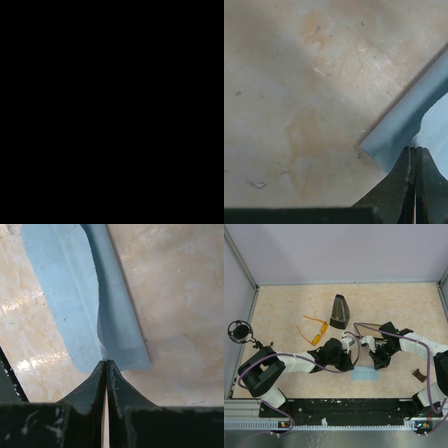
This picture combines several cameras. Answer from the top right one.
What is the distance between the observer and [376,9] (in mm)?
151

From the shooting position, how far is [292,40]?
0.471ft

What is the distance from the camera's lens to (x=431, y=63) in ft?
0.532

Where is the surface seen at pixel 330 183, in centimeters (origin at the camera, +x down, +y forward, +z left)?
(3.5, 15.5, 0.2)

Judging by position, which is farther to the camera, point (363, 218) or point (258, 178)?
point (258, 178)

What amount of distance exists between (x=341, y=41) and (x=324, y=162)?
0.190 feet

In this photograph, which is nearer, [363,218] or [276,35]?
[363,218]

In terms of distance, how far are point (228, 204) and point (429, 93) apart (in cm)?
10.8

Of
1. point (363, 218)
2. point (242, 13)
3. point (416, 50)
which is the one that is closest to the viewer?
point (363, 218)

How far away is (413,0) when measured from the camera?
0.155 m

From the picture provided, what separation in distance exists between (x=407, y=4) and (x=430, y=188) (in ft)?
0.338

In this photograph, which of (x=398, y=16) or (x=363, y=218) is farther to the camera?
(x=398, y=16)

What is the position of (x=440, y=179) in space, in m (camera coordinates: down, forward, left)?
(0.022, 0.097, -0.034)

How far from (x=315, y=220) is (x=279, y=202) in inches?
4.78

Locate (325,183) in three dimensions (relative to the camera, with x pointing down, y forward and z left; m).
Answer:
(0.034, 0.154, 0.004)

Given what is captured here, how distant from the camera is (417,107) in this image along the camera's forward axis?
0.529 feet

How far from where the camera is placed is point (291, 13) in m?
0.143

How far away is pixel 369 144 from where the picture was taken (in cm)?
15.7

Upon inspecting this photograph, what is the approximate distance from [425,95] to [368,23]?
48mm

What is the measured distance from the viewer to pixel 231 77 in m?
0.140

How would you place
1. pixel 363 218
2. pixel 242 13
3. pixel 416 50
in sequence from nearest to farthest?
pixel 363 218 < pixel 242 13 < pixel 416 50

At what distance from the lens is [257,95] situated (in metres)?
0.143

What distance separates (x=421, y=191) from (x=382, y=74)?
0.264ft
